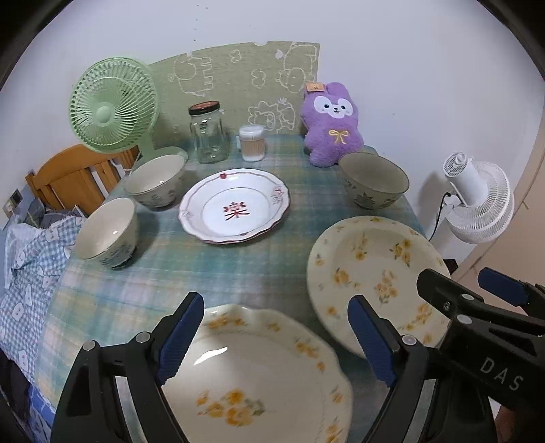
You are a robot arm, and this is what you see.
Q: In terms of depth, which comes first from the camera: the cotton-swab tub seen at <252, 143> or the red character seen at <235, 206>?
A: the red character
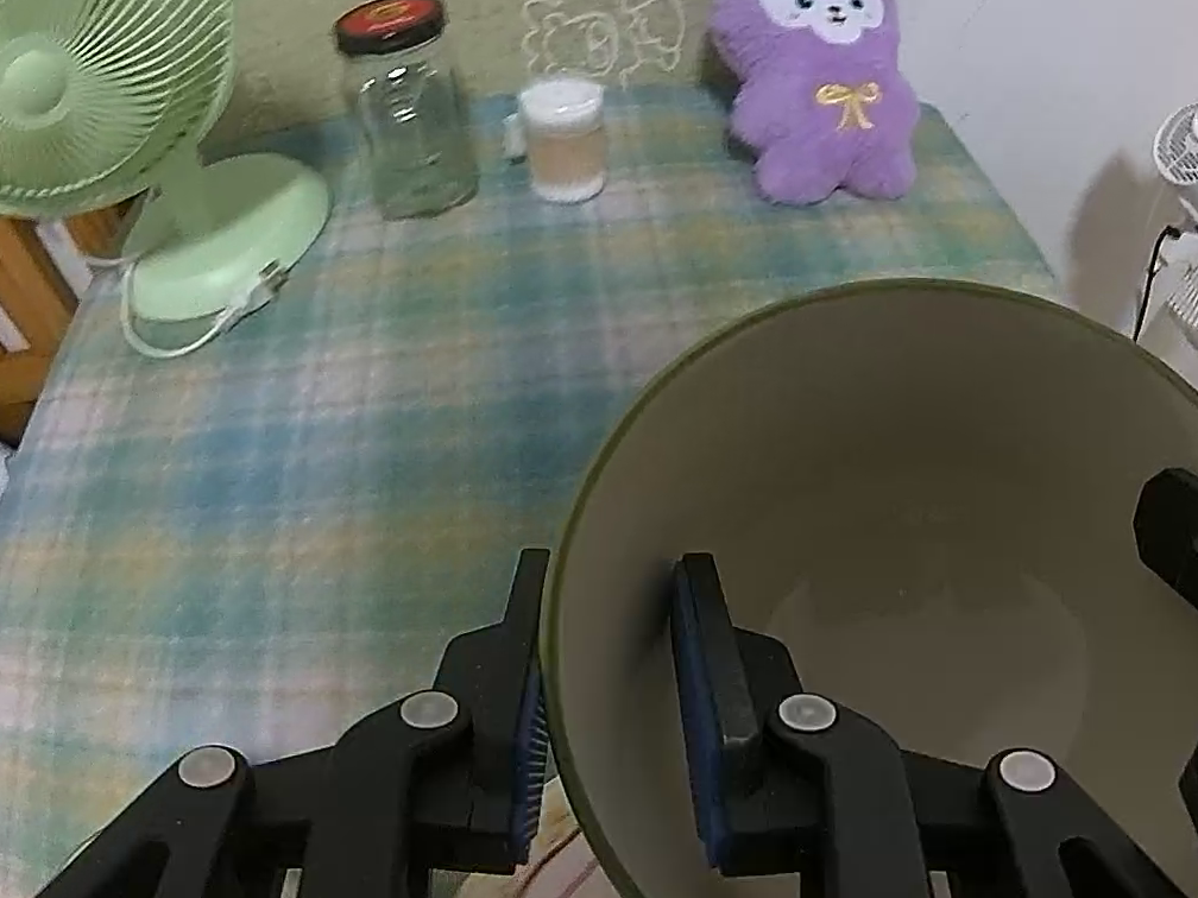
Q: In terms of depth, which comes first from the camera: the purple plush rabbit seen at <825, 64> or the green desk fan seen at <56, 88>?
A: the green desk fan
